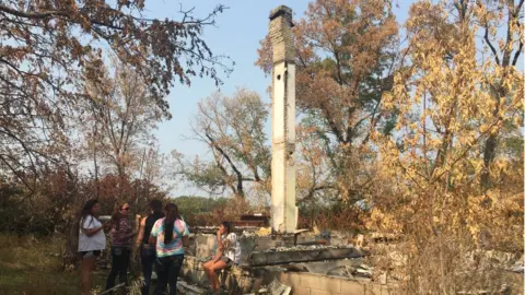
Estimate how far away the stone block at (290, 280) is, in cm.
835.2
